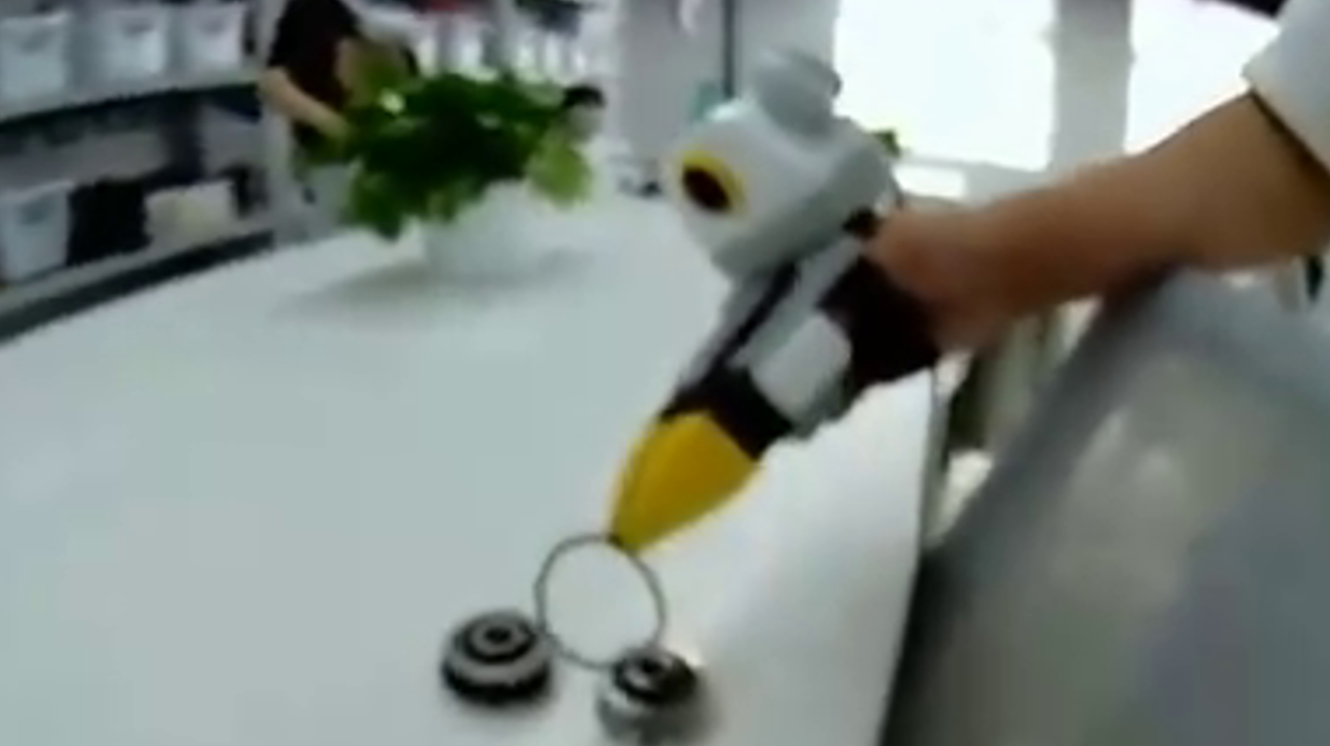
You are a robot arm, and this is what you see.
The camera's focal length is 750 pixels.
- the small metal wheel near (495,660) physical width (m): 0.041
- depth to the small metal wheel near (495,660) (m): 0.275
